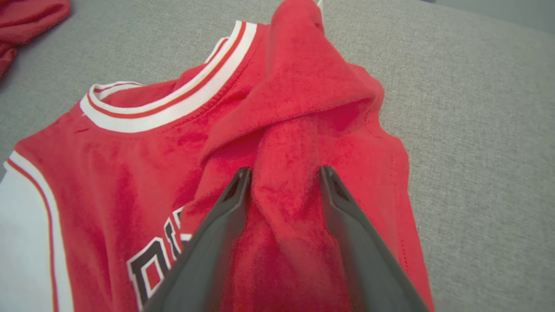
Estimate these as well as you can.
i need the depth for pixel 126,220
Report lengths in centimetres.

13.2

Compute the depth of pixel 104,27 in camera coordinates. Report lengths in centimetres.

22.9

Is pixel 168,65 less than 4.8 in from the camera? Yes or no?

no

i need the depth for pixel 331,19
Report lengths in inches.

8.3

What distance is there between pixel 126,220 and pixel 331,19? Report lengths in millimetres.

245

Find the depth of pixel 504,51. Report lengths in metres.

0.185

